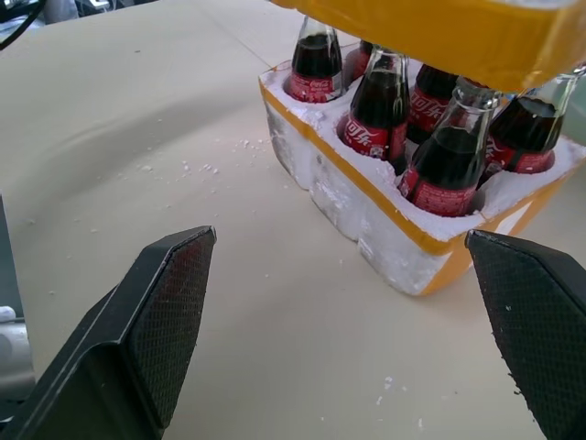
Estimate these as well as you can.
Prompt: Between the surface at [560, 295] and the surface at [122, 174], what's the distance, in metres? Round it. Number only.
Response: 0.44

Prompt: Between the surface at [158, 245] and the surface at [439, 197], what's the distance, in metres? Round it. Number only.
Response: 0.21

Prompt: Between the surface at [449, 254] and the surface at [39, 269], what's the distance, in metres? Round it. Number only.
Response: 0.37

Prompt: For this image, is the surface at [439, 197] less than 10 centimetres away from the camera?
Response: no

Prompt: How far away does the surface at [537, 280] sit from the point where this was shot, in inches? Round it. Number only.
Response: 3

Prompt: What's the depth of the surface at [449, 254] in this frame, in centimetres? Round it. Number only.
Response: 24

